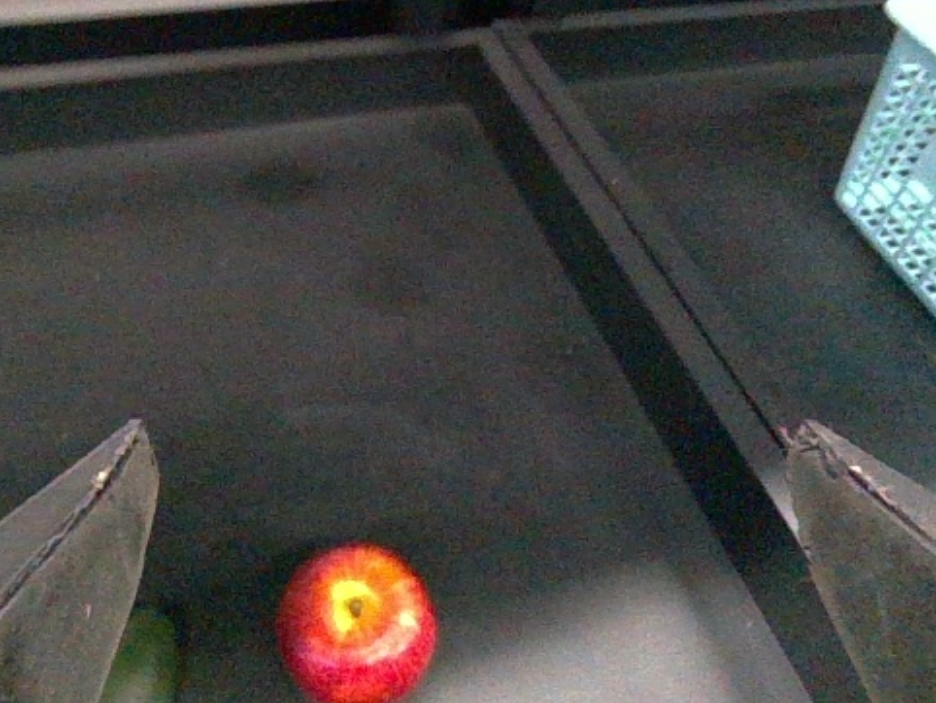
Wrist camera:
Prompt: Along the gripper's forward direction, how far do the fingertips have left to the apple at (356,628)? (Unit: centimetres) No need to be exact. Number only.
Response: 16

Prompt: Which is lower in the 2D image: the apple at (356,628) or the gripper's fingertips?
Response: the apple at (356,628)

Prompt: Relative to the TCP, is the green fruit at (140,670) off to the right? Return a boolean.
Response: false

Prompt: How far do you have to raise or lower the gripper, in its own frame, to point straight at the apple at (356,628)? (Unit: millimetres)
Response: down 264

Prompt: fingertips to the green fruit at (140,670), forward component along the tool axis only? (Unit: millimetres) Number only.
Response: 138

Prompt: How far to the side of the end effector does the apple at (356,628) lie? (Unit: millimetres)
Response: left 26

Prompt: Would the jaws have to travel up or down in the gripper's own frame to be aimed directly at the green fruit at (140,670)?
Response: down

